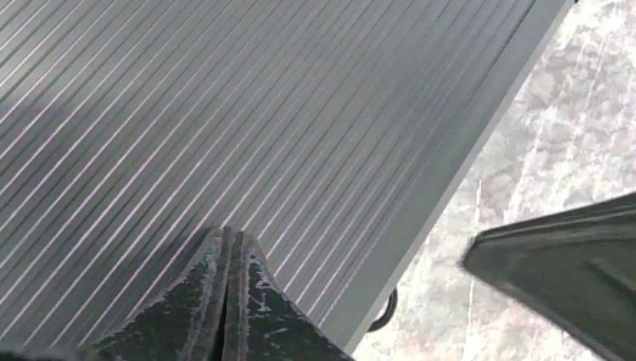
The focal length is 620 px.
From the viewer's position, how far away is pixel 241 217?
0.152m

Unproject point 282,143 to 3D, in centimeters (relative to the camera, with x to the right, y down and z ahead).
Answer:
(-0.9, -0.9, 15.7)

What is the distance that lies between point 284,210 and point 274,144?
0.056ft

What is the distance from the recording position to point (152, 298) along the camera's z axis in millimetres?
137

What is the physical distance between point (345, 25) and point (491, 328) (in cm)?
23.7

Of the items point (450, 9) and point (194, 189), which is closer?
point (194, 189)

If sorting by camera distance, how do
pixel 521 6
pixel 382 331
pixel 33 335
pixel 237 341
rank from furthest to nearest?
pixel 382 331
pixel 521 6
pixel 33 335
pixel 237 341

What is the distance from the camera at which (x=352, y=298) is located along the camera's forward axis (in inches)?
6.53

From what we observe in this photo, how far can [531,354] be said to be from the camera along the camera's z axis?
36.9 cm

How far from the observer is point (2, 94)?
121 millimetres

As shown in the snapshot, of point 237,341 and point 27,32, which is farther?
point 27,32

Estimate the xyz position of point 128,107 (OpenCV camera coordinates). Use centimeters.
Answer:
(-4.2, -1.6, 13.5)

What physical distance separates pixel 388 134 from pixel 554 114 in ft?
0.766

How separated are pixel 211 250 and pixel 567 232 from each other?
115 mm

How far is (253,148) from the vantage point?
153 mm

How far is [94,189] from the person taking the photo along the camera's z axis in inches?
5.15

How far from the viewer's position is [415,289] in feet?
1.046

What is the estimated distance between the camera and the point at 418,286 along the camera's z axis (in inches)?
12.58

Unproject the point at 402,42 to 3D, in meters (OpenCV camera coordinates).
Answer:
(0.024, -0.039, 0.178)

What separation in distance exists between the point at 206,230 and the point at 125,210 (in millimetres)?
20

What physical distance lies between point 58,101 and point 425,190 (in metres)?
0.103

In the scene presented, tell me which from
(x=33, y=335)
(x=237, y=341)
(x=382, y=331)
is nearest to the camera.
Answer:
(x=237, y=341)

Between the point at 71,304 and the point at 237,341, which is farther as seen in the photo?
the point at 71,304
